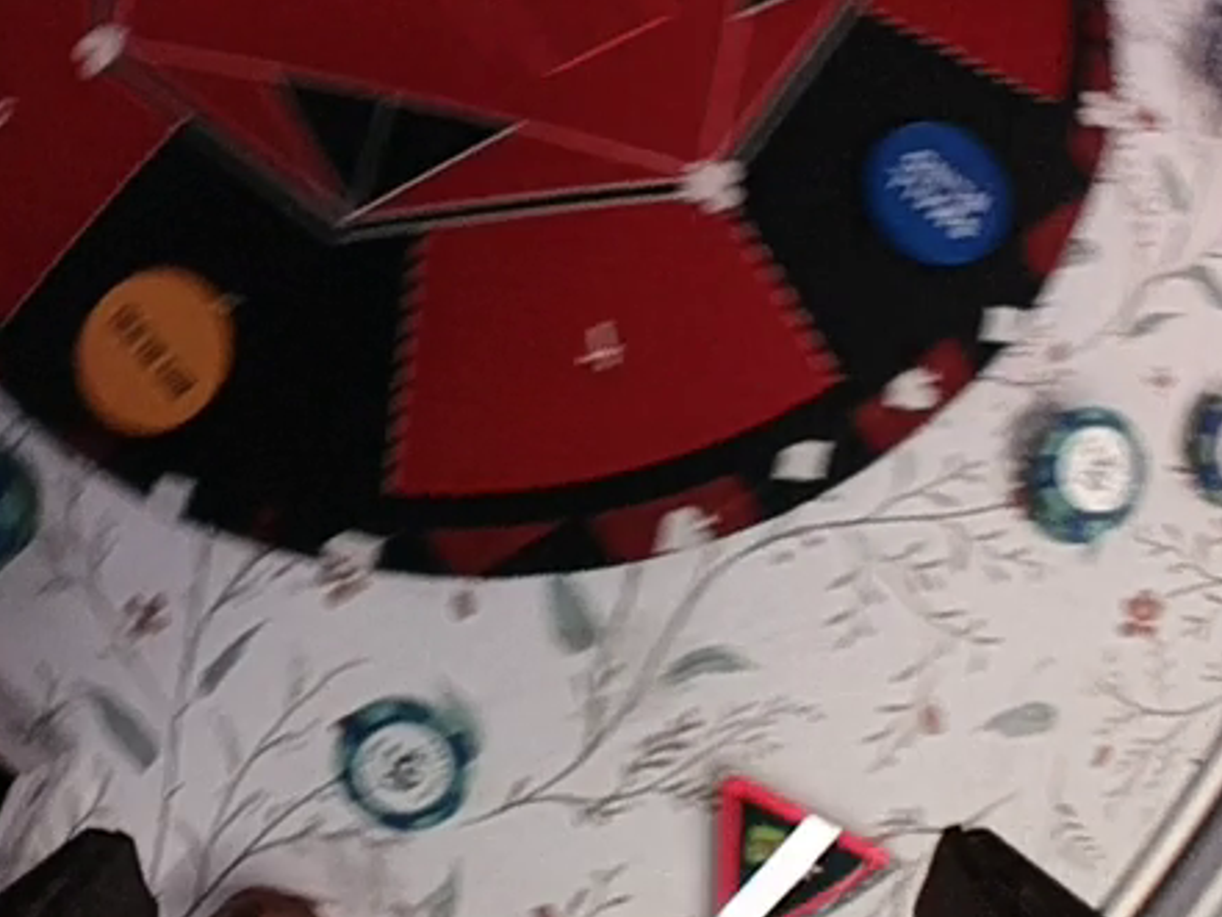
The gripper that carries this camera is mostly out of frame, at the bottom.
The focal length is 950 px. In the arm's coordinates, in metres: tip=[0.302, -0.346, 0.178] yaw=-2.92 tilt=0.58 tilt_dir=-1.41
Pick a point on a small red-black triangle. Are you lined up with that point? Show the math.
Small red-black triangle: at (757, 815)
Going straight down, the gripper lands at: (513, 673)
Gap right in the image ~ 0.072 m
Gap up in the image ~ -0.045 m
Image right, in the arm's axes = (cos(yaw), sin(yaw)) = (cos(-2.92), sin(-2.92)) = (-0.976, -0.220)
Image up, in the arm's axes = (-sin(yaw), cos(yaw)) = (0.220, -0.976)
Move = gap right * image right + gap up * image up = 0.072 * (-0.976, -0.220) + (-0.045) * (0.220, -0.976) = (-0.080, 0.028) m
Target = tip + move = (0.302, -0.346) + (-0.080, 0.028) = (0.222, -0.318) m
Length of the move = sqrt((-0.080)**2 + 0.028**2) = 0.085 m
Lined up (within 0.02 m)? 0.085 >= 0.02, so no
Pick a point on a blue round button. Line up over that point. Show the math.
Blue round button: at (937, 189)
Going straight down, the gripper lands at: (513, 673)
Gap right in the image ~ 0.134 m
Gap up in the image ~ 0.146 m
Image right, in the arm's axes = (cos(yaw), sin(yaw)) = (cos(-2.92), sin(-2.92)) = (-0.976, -0.220)
Image up, in the arm's axes = (-sin(yaw), cos(yaw)) = (0.220, -0.976)
Move = gap right * image right + gap up * image up = 0.134 * (-0.976, -0.220) + 0.146 * (0.220, -0.976) = (-0.099, -0.172) m
Target = tip + move = (0.302, -0.346) + (-0.099, -0.172) = (0.203, -0.518) m
Length of the move = sqrt((-0.099)**2 + (-0.172)**2) = 0.198 m
Lined up before the move (within 0.02 m)? 0.198 >= 0.02, so no
